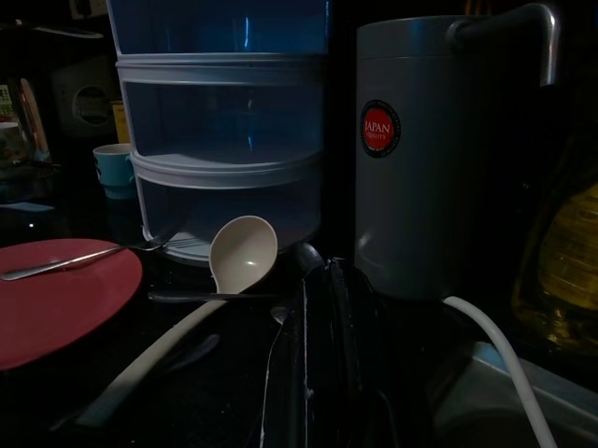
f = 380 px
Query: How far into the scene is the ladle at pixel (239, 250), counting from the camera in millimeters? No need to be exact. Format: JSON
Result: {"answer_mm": 376}
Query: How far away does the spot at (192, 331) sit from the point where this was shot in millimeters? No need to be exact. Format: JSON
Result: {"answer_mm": 314}
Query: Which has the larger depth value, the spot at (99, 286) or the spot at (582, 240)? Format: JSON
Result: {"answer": "spot at (99, 286)"}
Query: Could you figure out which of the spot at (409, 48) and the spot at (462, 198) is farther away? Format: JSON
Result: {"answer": "spot at (462, 198)"}
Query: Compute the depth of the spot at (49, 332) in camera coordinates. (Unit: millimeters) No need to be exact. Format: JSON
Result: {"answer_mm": 316}
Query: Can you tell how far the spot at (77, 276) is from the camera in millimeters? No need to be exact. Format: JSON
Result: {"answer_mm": 398}
